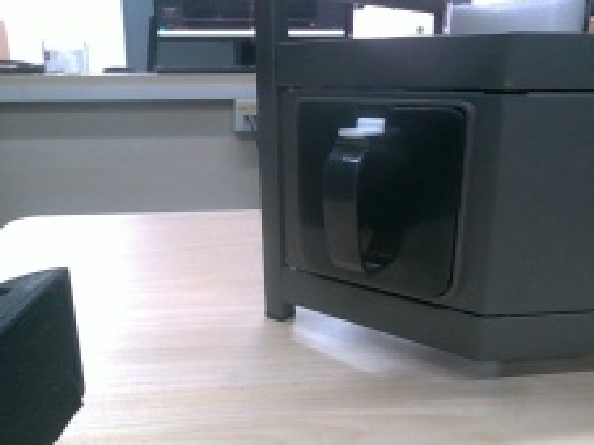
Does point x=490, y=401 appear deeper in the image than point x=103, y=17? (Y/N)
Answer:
N
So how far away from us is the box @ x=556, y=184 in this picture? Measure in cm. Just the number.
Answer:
18.5
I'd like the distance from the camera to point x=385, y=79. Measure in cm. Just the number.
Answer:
19.9
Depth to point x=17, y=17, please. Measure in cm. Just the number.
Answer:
337.2
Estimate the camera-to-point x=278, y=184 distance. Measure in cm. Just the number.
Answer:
23.5
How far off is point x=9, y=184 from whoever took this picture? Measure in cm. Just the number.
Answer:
155.2
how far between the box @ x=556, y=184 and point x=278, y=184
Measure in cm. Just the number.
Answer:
10.4
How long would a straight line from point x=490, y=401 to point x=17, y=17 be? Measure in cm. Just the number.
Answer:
382.3
